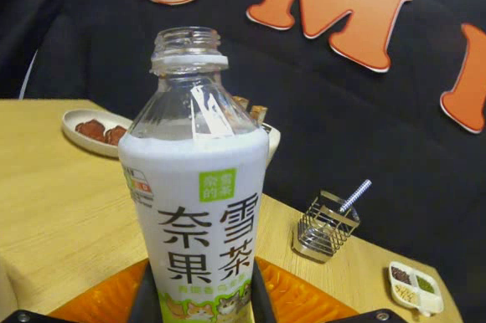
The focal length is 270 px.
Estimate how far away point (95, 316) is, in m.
0.083
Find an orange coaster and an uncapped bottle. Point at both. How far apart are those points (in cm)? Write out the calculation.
Orange coaster: at (301, 299), depth ≈ 9.5 cm
Uncapped bottle: at (199, 214), depth ≈ 8.8 cm
Gap in the image plane ≈ 6.5 cm
Depth gap = 9.5 - 8.8 = 0.7 cm
Distance = sqrt(gap in the image plane^2 + depth gap^2) = sqrt(6.5^2 + 0.7^2) = 6.5 cm
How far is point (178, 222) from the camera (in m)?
0.090
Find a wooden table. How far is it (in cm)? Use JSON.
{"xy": [31, 181], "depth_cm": 27.8}
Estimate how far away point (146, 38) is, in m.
0.693
